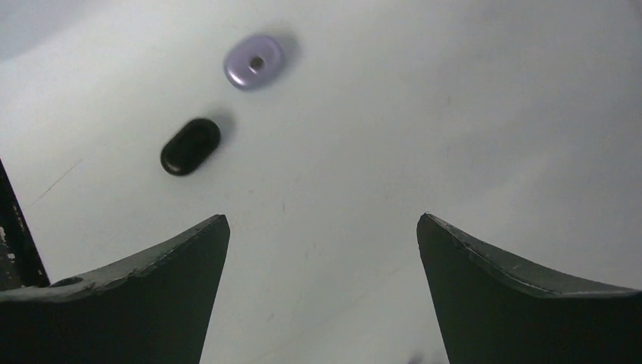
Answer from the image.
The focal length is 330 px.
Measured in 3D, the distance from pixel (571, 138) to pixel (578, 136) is one centimetre.
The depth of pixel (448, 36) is thirty-six centimetres.
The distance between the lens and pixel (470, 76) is thirty-six centimetres.
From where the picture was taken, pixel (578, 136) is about thirty-five centimetres away.
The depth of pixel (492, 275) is eight centimetres.
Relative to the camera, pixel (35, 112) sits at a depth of thirty-four centimetres.
